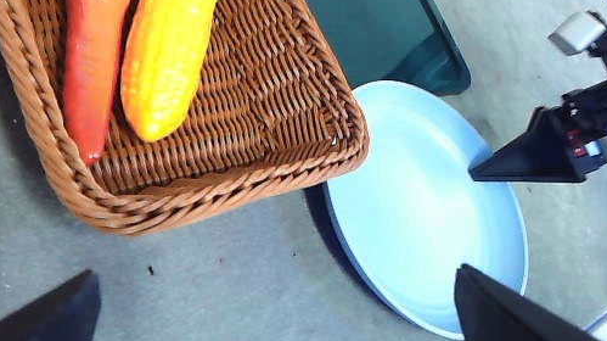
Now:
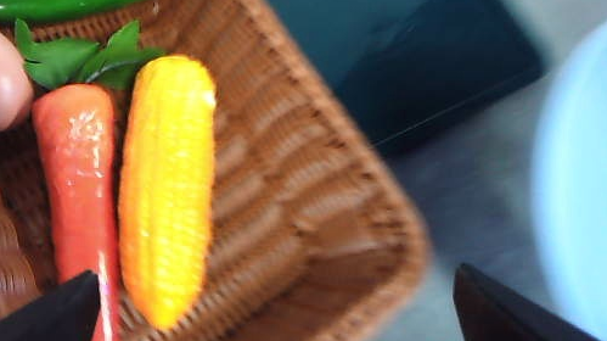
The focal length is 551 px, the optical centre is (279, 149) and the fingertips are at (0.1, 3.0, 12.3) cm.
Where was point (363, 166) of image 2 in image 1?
[331, 71]
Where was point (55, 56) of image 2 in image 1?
out of view
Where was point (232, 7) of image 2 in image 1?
out of view
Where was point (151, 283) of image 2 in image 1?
[149, 93]
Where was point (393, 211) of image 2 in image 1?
[351, 107]
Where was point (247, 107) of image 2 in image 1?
[240, 17]
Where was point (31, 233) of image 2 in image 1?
[41, 45]
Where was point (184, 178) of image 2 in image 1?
[190, 27]
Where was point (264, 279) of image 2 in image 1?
[229, 151]
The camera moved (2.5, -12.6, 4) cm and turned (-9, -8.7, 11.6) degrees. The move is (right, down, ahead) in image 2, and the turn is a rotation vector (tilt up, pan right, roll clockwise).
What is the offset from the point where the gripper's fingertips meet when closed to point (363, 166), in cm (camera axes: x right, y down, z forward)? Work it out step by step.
In image 1: (331, 71)
Lens distortion: small
Corrected for the turn = (331, 71) rotated by (9, 8.7, -11.6) degrees = (393, -41)
Parallax in y = -41 − 166 = -207 px
Pixels from centre = -41 − 149 = -190 px
Depth = (focal length × move down − pixels from centre × move ahead) ÷ parallax = (551 × (-12.6) − (-190) × 4) ÷ (-207) = (-6942.6 − (-760)) ÷ (-207) = -6182.6 ÷ (-207) = 29.9 cm
Right of the camera = (x − centre x) × depth ÷ focal length = (363 − 279) × 29.9 ÷ 551 = 4.6 cm
Down from the camera = (y − centre y) × depth ÷ focal length = (166 − 149) × 29.9 ÷ 551 = 0.9 cm
Offset = (right, down, depth) − fingertips = (4.6, 0.9, 29.9) − (0.1, 3.0, 12.3) = (4.5, -2.1, 17.6) cm
Between the fingers? no
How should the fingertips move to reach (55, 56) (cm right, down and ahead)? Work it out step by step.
In image 1: out of view, so can't triangulate
Estimated depth ≈ 28.9 cm
Right of the camera = (x − centre x) × depth ÷ focal length = (55 − 279) × 28.9 ÷ 551 = -11.7 cm
Down from the camera = (y − centre y) × depth ÷ focal length = (56 − 149) × 28.9 ÷ 551 = -4.9 cm
Offset = (right, down, depth) − fingertips = (-11.7, -4.9, 28.9) − (0.1, 3.0, 12.3) = (-11.8, -7.9, 16.6) cm
Between the fingers? no
